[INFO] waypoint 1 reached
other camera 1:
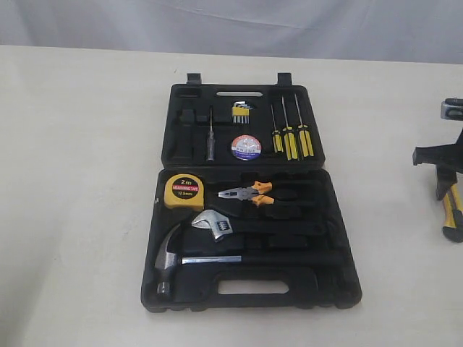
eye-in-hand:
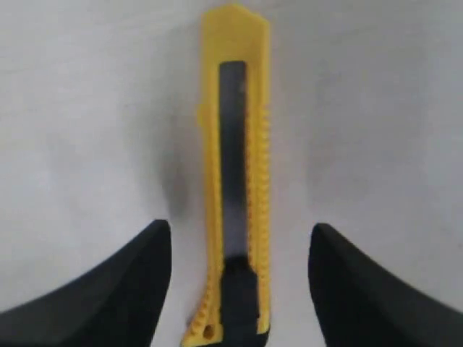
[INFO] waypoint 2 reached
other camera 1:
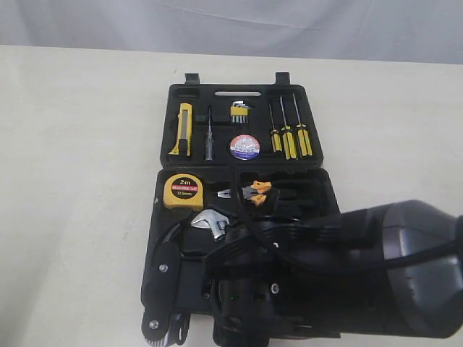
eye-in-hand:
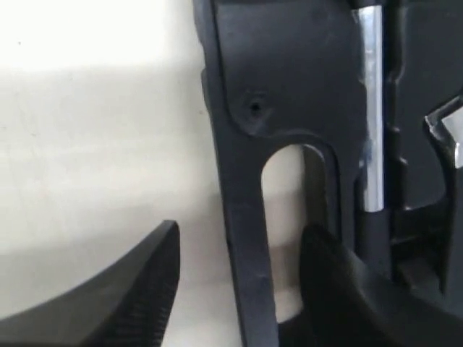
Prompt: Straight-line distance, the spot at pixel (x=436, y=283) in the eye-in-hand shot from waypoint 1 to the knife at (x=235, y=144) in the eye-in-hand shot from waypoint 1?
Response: around 11.7 cm

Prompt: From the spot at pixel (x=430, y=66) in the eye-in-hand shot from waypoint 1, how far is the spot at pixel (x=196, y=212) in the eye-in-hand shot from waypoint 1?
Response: around 10.3 cm

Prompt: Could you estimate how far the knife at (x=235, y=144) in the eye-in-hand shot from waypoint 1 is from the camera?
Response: around 12.7 cm

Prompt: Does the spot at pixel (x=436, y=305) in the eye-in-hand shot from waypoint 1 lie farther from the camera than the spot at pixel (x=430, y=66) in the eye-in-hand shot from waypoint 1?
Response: no

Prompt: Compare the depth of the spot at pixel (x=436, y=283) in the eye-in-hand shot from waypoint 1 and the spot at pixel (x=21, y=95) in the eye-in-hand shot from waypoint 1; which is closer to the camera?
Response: the spot at pixel (x=21, y=95) in the eye-in-hand shot from waypoint 1

